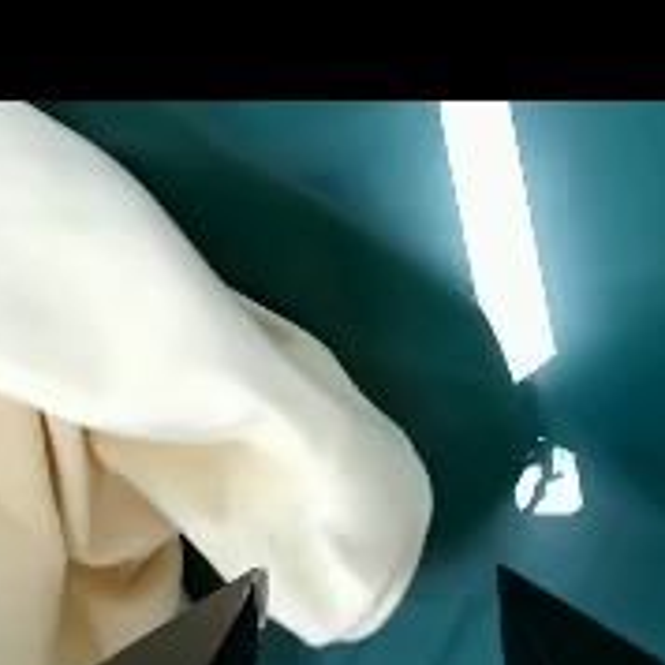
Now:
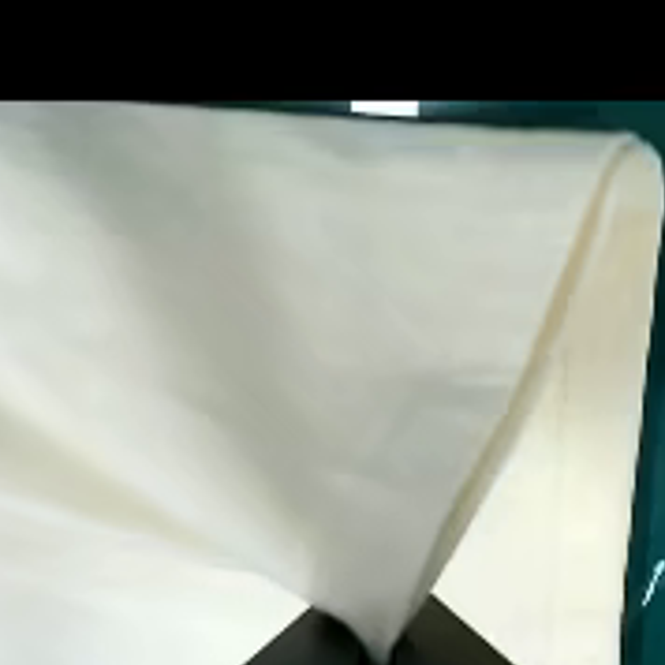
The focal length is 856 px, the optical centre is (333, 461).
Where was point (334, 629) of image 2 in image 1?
on the gripper
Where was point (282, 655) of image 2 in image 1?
on the gripper
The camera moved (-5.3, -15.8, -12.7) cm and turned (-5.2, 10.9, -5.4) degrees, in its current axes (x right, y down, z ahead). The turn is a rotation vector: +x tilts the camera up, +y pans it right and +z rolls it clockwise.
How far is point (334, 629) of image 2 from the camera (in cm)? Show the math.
Match in image 1: it moves with the camera, so can't triangulate
Depth ≈ 13.4 cm
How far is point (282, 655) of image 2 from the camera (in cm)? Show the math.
Match in image 1: it moves with the camera, so can't triangulate
Depth ≈ 12.4 cm
